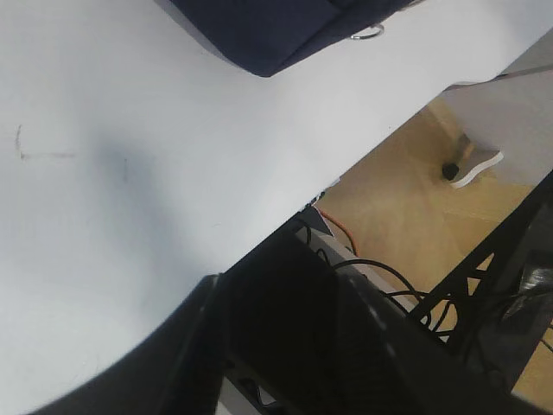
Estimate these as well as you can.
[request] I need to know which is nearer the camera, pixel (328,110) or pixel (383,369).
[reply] Pixel (383,369)
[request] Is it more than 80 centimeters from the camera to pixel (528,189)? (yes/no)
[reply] Yes
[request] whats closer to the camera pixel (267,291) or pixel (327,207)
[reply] Pixel (267,291)
